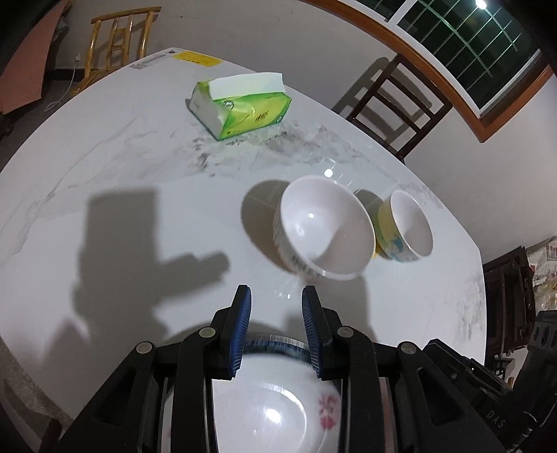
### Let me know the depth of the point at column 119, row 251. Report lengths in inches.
The camera is 6.9 in from the point at column 119, row 251.

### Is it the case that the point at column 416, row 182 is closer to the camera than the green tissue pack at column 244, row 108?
no

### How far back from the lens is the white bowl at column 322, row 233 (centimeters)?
Around 27.8 cm.

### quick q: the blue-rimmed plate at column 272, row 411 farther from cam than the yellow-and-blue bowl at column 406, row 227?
no

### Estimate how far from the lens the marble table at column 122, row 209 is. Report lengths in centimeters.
About 19.1 cm.

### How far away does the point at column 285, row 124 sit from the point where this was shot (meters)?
Looks like 0.354 m.

